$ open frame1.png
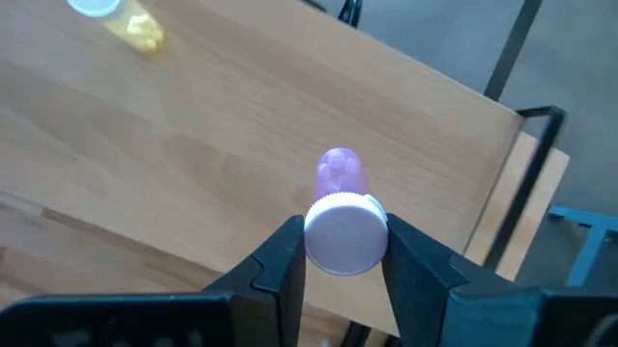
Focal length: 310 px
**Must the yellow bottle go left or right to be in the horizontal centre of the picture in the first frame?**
right

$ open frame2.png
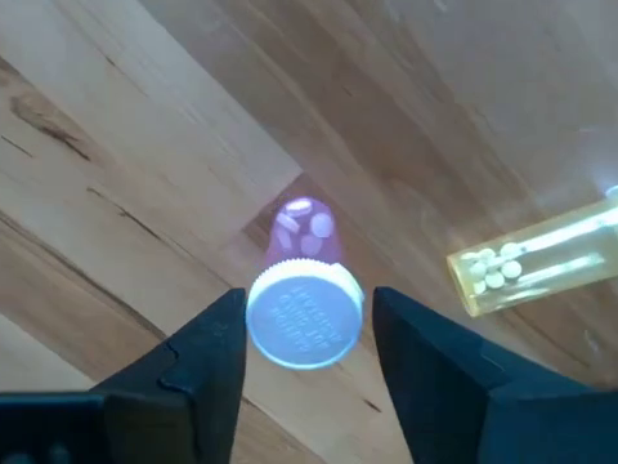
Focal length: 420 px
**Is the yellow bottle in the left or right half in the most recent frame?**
right

